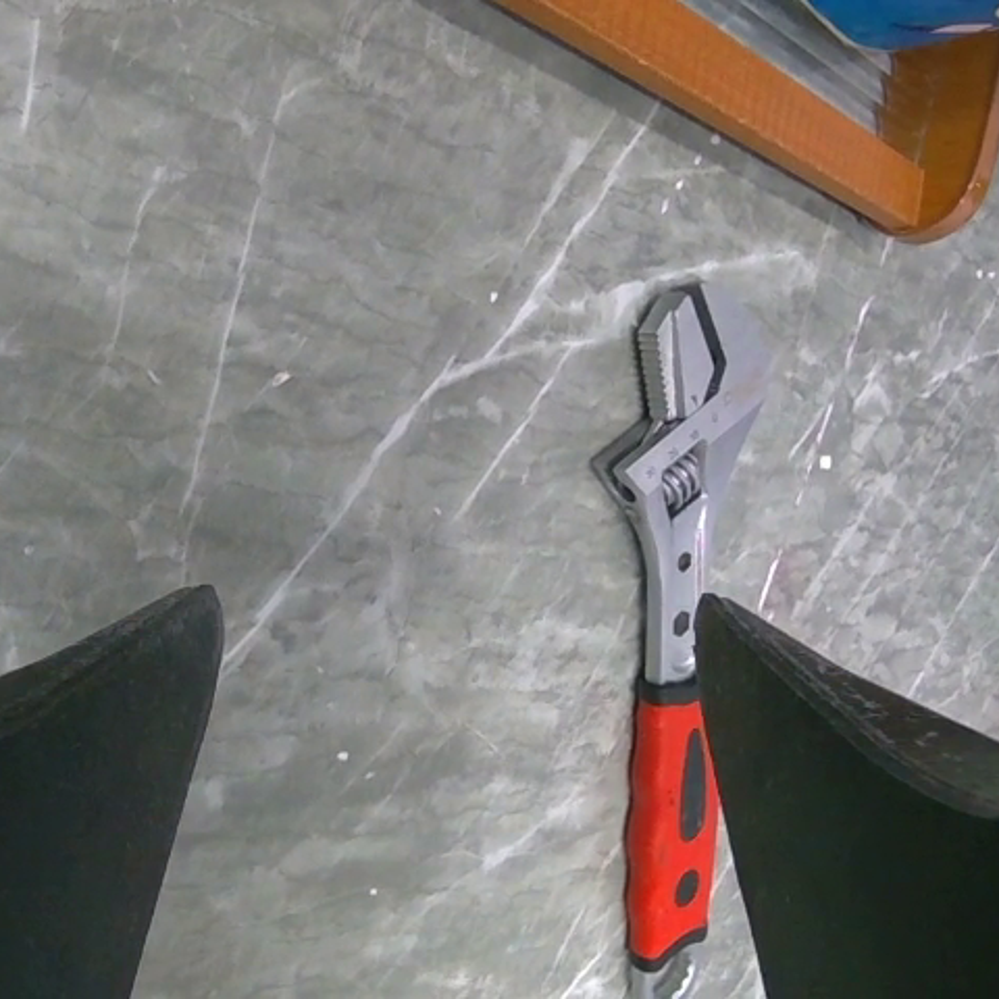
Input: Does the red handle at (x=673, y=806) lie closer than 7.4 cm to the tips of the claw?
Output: No.
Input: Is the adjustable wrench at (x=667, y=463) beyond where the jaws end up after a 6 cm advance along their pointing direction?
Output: Yes.
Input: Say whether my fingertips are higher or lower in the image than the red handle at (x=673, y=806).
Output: Higher.
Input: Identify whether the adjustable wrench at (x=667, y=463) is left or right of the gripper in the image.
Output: Right.
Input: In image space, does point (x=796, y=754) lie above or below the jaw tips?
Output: Below.
